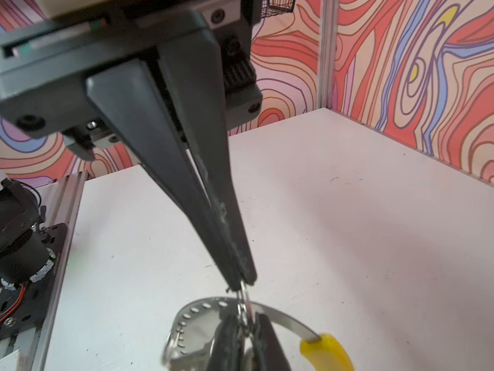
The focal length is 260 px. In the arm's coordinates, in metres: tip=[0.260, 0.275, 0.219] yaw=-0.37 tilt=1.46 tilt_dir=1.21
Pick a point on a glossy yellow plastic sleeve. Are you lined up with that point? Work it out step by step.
Glossy yellow plastic sleeve: pixel (339, 365)
Spot straight below the gripper: (239, 328)
Gap right in the image ≈ 0.039 m
Gap up in the image ≈ -0.003 m
Image right, in the arm's axes = (cos(yaw), sin(yaw)) = (cos(-0.37), sin(-0.37)) = (0.932, -0.362)
Image up, in the arm's axes = (-sin(yaw), cos(yaw)) = (0.362, 0.932)
Move = gap right × image right + gap up × image up = 0.039 × (0.932, -0.362) + (-0.003) × (0.362, 0.932) = (0.035, -0.017) m
Target = tip + move = (0.260, 0.275) + (0.035, -0.017) = (0.295, 0.258) m
Length of the move = √(0.035² + (-0.017)²) = 0.039 m
Lined up (within 0.02 m)? 0.039 ≥ 0.02, so no
